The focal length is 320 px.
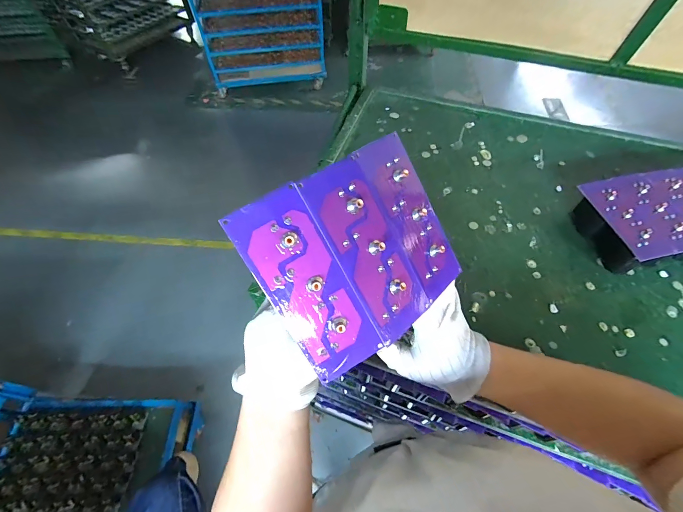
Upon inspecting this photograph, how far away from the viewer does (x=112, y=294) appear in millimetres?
1574

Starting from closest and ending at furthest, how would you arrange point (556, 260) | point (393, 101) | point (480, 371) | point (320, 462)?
1. point (480, 371)
2. point (556, 260)
3. point (393, 101)
4. point (320, 462)

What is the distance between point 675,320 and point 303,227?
0.527 meters

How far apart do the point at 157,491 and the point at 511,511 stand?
0.803 meters

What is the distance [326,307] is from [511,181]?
0.485 metres

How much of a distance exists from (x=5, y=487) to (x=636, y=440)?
5.189ft

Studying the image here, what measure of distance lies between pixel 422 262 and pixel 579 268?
0.343 meters

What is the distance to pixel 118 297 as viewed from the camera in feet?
5.178

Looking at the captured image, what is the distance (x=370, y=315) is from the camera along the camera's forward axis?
0.234 m

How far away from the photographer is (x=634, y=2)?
45.0 cm

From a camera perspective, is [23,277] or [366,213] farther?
[23,277]

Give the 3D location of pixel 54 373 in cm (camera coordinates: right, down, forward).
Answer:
(-126.7, 52.1, 142.1)

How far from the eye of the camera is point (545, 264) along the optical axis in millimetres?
466

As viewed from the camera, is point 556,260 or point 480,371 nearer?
point 480,371

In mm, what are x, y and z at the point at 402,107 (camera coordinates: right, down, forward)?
(131, -319, 678)

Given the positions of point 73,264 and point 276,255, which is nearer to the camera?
point 276,255

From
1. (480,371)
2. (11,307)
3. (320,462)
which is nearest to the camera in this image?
(480,371)

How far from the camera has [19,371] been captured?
4.508 feet

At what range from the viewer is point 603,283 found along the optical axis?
45.3 cm

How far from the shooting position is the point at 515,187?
1.804ft

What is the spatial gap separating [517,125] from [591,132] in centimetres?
13.7

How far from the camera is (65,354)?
1.458 meters

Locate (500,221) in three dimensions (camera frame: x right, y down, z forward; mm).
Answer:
(259, -57, 512)
